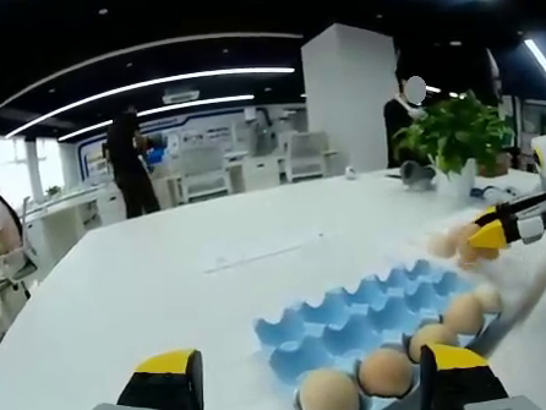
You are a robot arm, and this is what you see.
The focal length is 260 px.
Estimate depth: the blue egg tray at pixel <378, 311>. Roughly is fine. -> ~0.22 meters
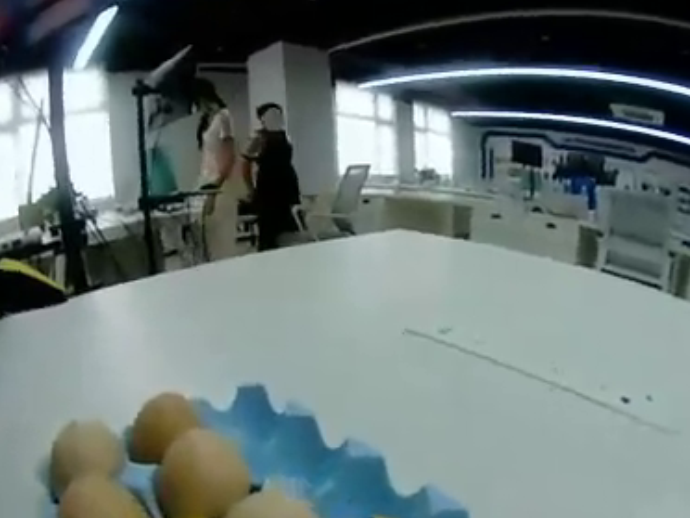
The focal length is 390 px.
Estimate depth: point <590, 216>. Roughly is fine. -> ~2.11 meters
